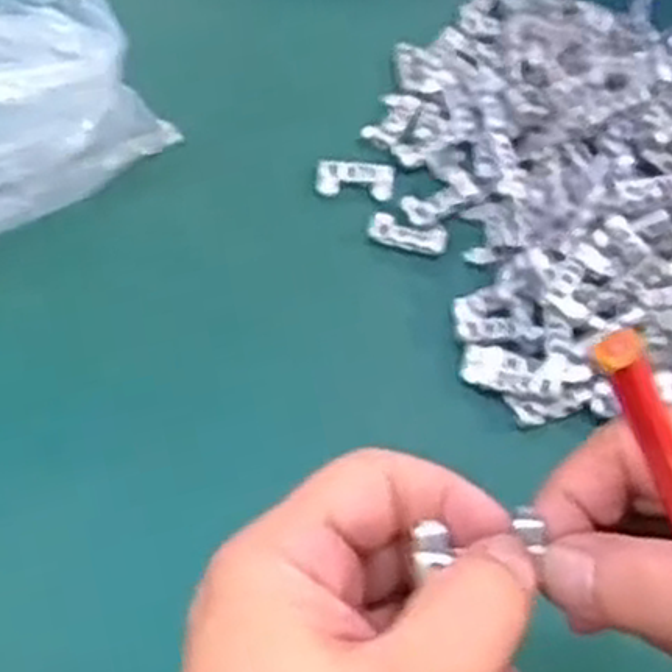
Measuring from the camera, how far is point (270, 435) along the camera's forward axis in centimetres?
47.8

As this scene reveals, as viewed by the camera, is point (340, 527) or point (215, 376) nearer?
point (340, 527)

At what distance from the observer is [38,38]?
0.42 meters

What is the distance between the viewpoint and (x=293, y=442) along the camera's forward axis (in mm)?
476

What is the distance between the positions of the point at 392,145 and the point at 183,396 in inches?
5.42

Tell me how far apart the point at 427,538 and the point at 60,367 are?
0.825 ft

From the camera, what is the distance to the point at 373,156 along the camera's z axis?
49.7 centimetres

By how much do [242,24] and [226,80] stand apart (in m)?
0.04

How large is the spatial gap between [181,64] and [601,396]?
24.4 centimetres

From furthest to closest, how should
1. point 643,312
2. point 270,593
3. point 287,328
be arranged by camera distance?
point 287,328
point 643,312
point 270,593

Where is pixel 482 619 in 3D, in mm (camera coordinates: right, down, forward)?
(30, 58, 242)

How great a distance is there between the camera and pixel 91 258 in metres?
0.48

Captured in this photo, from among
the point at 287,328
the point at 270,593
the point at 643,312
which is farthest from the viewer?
the point at 287,328

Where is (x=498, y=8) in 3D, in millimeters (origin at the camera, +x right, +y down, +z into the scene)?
(76, -154, 544)

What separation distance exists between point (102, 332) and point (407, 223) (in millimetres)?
132

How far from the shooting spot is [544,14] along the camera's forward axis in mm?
536

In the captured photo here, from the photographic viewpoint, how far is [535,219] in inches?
18.28

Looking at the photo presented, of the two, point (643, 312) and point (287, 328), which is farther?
point (287, 328)

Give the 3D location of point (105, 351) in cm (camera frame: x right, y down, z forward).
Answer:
(-9.4, 0.6, 48.3)

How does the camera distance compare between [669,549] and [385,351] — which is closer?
[669,549]

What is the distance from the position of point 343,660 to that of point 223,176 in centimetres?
28.7

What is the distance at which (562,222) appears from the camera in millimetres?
455

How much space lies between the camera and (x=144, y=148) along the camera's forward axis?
50.1cm
